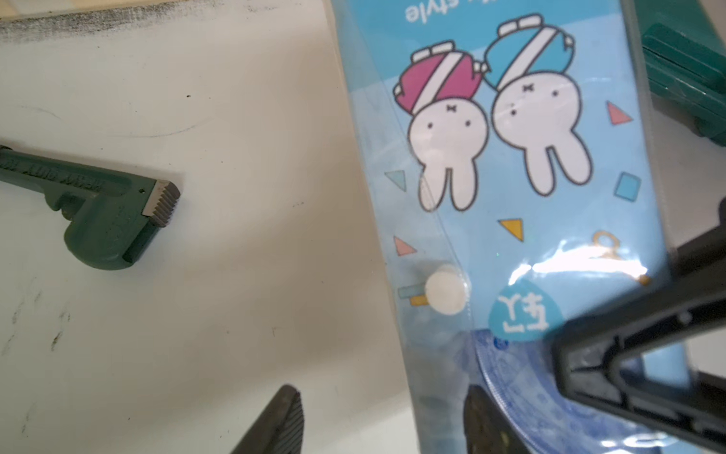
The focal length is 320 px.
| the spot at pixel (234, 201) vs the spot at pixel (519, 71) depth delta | 15cm |
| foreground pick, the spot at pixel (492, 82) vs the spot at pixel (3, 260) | the spot at pixel (492, 82) |
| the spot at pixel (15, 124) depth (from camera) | 26cm |
